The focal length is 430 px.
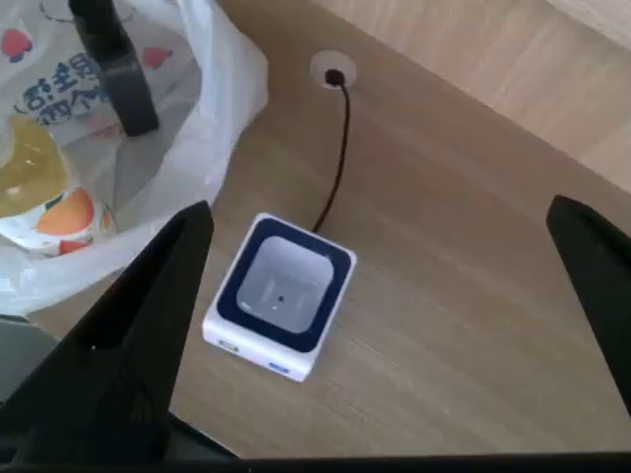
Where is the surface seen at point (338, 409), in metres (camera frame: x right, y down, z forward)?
(0.021, 0.154, 0.381)

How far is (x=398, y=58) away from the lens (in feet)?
1.72

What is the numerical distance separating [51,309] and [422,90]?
45.2 cm

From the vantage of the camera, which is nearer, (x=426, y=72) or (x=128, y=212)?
(x=128, y=212)

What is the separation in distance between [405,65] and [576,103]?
202 millimetres

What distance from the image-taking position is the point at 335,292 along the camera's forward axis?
0.35 metres

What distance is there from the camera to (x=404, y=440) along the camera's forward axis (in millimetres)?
379

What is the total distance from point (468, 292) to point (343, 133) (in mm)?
219

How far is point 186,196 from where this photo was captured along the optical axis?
1.263ft

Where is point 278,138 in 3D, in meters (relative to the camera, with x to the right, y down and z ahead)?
(-0.040, -0.107, 0.471)

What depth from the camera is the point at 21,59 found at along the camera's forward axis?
1.255 ft

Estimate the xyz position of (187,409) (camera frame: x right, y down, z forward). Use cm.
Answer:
(-10.6, 14.4, 36.4)

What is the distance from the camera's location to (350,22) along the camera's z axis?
534 millimetres

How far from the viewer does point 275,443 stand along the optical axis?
364 mm

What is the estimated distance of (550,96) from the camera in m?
0.46

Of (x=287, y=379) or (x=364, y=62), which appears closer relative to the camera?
(x=287, y=379)

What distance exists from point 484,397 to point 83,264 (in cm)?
37.1

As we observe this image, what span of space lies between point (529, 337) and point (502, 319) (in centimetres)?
3.3

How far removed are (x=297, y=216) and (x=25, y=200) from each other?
9.13 inches

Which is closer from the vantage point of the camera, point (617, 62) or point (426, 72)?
point (617, 62)

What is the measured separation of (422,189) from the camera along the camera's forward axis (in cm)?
47.1
